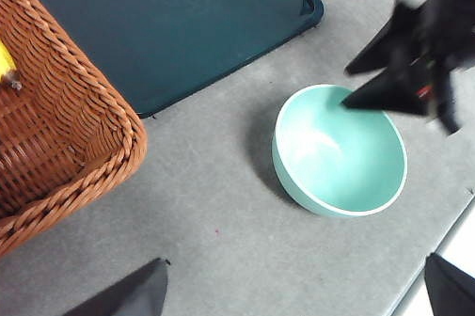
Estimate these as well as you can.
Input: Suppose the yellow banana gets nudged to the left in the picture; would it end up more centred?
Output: no
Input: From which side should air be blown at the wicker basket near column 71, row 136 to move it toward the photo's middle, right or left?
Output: left
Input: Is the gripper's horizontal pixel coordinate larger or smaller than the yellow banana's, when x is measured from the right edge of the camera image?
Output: smaller
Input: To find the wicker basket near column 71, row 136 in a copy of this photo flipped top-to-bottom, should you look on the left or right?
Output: left
